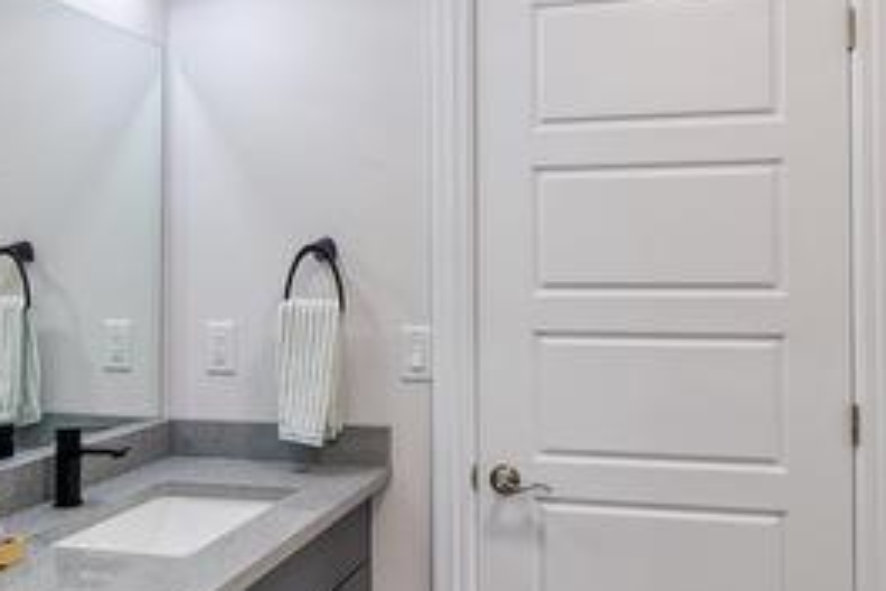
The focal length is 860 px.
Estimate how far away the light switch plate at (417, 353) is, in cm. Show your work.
Edges: (416, 324), (416, 383)
Physical span ≈ 14.2 cm
Span in the image = 383 - 324 = 59 px
Distance = focal length · physical span / span in the image = 860 · 14.2 / 59 = 207.0 cm
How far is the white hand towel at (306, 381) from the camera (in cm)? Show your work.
Edges: (312, 298), (308, 447)
Physical span ≈ 35.2 cm
Span in the image = √((312 - 308)² + (447 - 298)²) = 149 px
Distance = focal length · physical span / span in the image = 860 · 35.2 / 149 = 203.2 cm
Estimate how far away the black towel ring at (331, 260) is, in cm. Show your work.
Edges: (305, 243), (344, 312)
Physical span ≈ 19.7 cm
Span in the image = √((344 - 305)² + (312 - 243)²) = 79 px
Distance = focal length · physical span / span in the image = 860 · 19.7 / 79 = 214.5 cm
